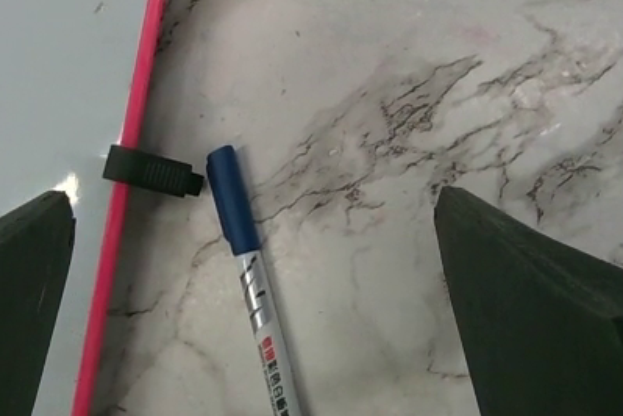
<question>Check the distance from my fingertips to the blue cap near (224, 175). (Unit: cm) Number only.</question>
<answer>9.2</answer>
